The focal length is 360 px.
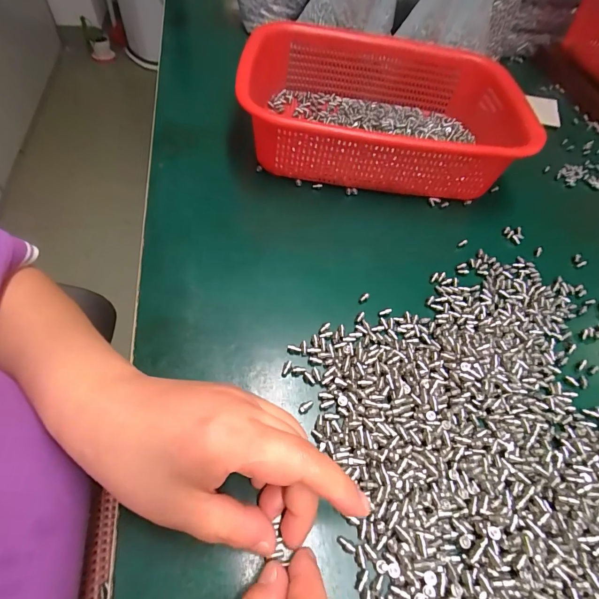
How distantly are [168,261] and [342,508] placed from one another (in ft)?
0.745

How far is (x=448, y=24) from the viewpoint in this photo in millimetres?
416

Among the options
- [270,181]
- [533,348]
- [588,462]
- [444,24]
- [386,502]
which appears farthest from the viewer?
[444,24]

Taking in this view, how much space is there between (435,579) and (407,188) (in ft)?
1.025

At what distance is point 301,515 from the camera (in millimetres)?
183

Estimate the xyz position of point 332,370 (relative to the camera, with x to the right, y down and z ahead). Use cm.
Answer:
(2.3, 4.9, 24.9)

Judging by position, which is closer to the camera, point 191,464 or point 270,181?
point 191,464

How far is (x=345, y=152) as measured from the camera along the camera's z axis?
32.5cm

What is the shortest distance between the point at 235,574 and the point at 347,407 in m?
0.108

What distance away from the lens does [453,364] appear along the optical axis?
25.1 centimetres

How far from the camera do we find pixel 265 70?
0.449 m

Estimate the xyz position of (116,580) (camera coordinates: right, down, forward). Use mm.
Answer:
(-91, 140, 179)

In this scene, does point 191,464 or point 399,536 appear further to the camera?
point 399,536

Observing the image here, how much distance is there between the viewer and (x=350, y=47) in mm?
421

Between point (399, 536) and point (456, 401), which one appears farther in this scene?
point (456, 401)

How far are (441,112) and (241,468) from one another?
0.493 metres

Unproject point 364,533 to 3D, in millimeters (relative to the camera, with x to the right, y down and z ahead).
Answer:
(36, 129, 198)

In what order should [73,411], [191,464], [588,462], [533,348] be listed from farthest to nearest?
[533,348] > [588,462] > [73,411] > [191,464]

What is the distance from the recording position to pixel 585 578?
191 millimetres

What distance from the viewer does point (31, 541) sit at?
176mm

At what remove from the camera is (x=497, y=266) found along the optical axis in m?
0.325

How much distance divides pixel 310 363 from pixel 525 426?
0.488 ft

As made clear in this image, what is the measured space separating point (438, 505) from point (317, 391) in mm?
95
